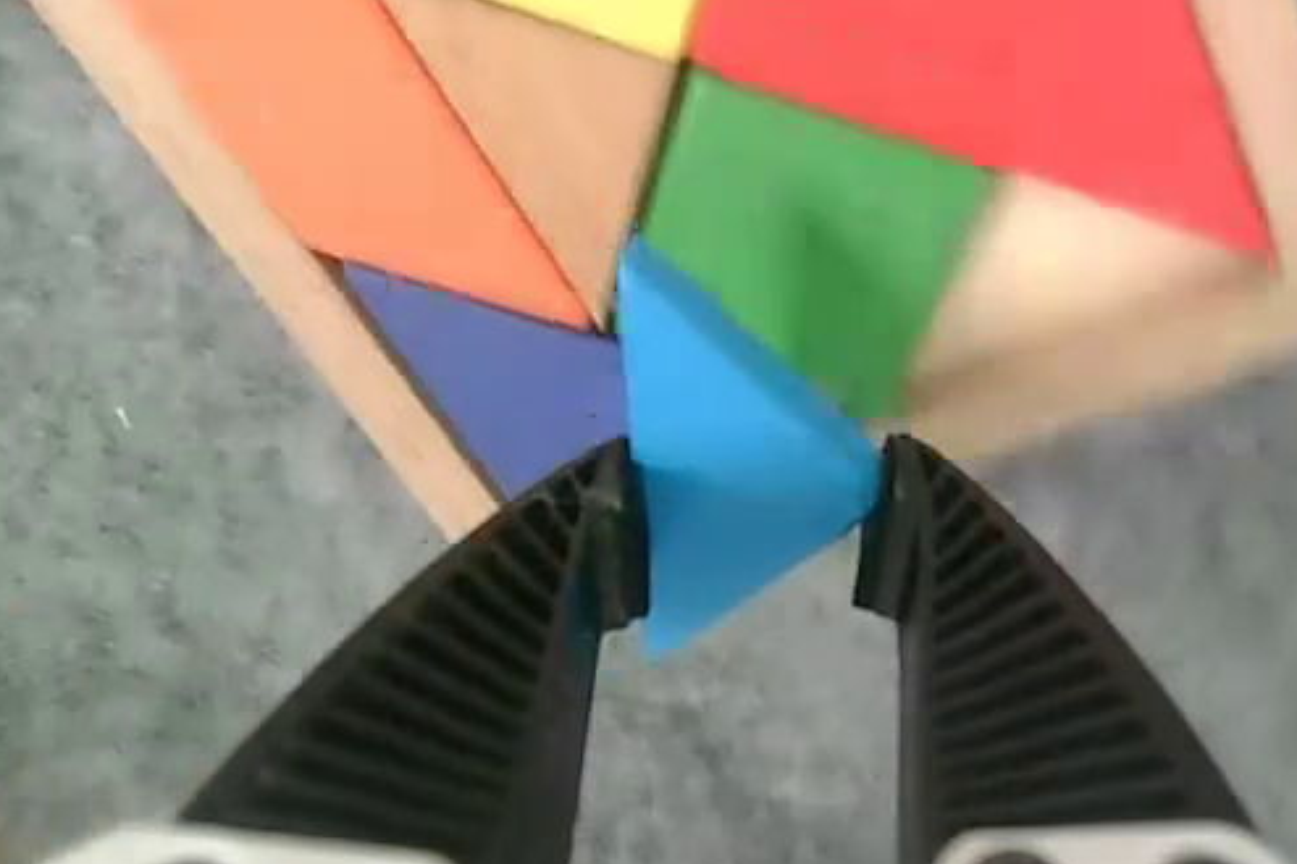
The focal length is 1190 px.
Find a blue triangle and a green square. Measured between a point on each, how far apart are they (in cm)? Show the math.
Blue triangle: at (760, 474), depth ≈ 12.2 cm
Green square: at (820, 224), depth ≈ 14.2 cm
Gap in the image plane ≈ 2.7 cm
Depth gap = 14.2 - 12.2 = 2.0 cm
Distance = √(gap in the image plane² + depth gap²) = √(2.7² + 2.0²) = 3.4 cm
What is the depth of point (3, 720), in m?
0.20
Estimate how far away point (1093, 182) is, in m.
0.14
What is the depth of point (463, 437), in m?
0.16
